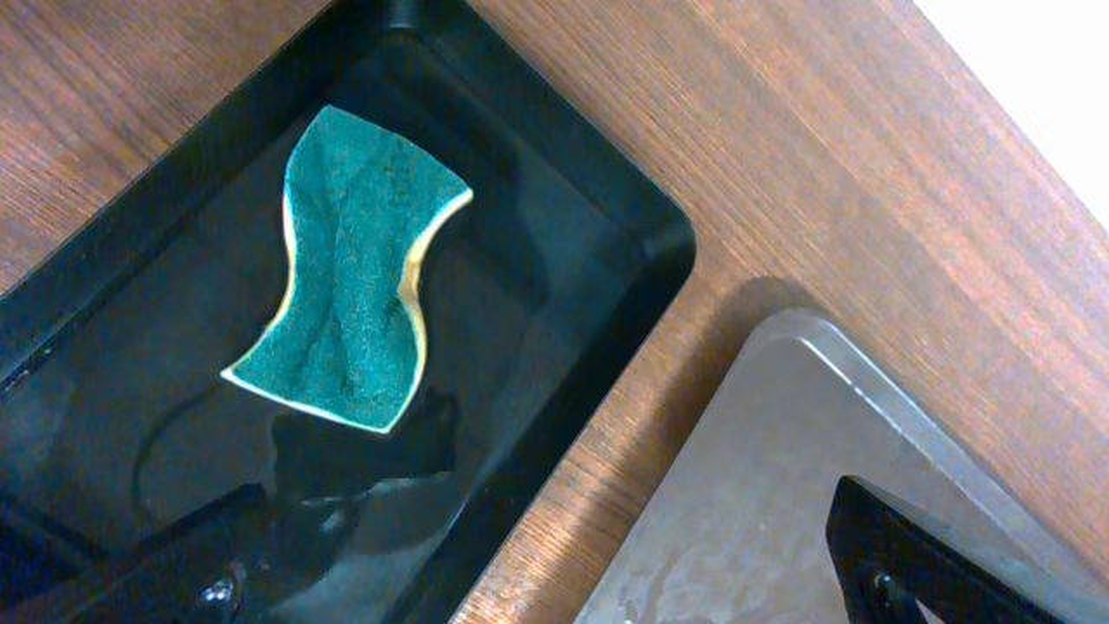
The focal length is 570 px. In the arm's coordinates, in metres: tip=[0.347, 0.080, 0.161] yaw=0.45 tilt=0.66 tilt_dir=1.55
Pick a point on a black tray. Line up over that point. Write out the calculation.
Black tray: at (136, 439)
Going straight down, the gripper lands at: (430, 429)
Error right in the picture ≈ -0.113 m
Error up in the picture ≈ -0.002 m
Picture right, in the arm's axes = (cos(yaw), sin(yaw)) = (cos(0.45), sin(0.45)) = (0.900, 0.435)
Picture up, in the arm's axes = (-sin(yaw), cos(yaw)) = (-0.435, 0.900)
Move = error right × picture right + error up × picture up = -0.113 × (0.900, 0.435) + (-0.002) × (-0.435, 0.900) = (-0.101, -0.051) m
New position = tip + move = (0.347, 0.080) + (-0.101, -0.051) = (0.246, 0.029) m
Length of the move = √((-0.101)² + (-0.051)²) = 0.113 m
Already lined up (within 0.02 m)? 0.113 ≥ 0.02, so no
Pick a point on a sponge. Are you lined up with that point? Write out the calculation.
Sponge: at (337, 357)
Going straight down, the gripper lands at: (430, 429)
Error right in the picture ≈ -0.040 m
Error up in the picture ≈ 0.030 m
Picture right, in the arm's axes = (cos(yaw), sin(yaw)) = (cos(0.45), sin(0.45)) = (0.900, 0.435)
Picture up, in the arm's axes = (-sin(yaw), cos(yaw)) = (-0.435, 0.900)
Move = error right × picture right + error up × picture up = -0.040 × (0.900, 0.435) + 0.030 × (-0.435, 0.900) = (-0.049, 0.010) m
New position = tip + move = (0.347, 0.080) + (-0.049, 0.010) = (0.298, 0.090) m
Length of the move = √((-0.049)² + 0.010²) = 0.050 m
Lined up (within 0.02 m)? 0.050 ≥ 0.02, so no
